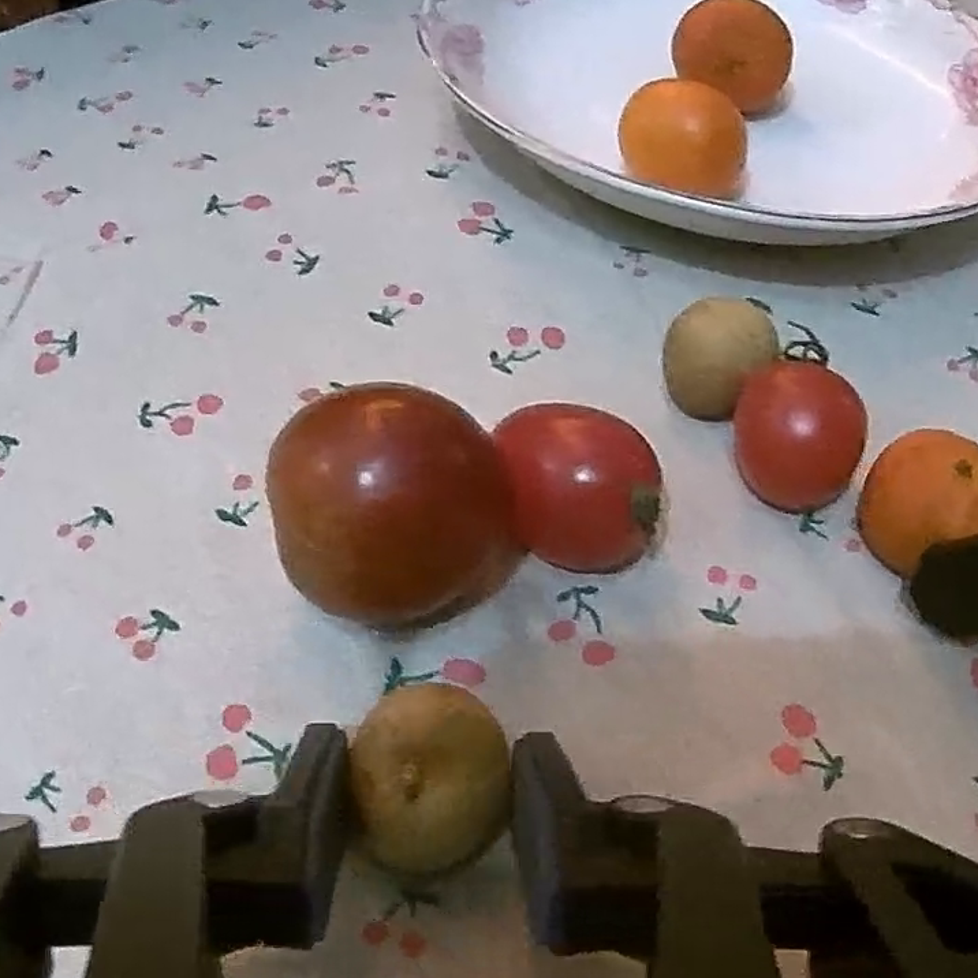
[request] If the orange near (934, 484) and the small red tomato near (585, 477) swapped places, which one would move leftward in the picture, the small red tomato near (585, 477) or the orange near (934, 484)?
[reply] the orange
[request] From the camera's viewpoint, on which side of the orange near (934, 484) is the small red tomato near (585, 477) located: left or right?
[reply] left
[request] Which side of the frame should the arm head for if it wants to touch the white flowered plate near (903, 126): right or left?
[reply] right
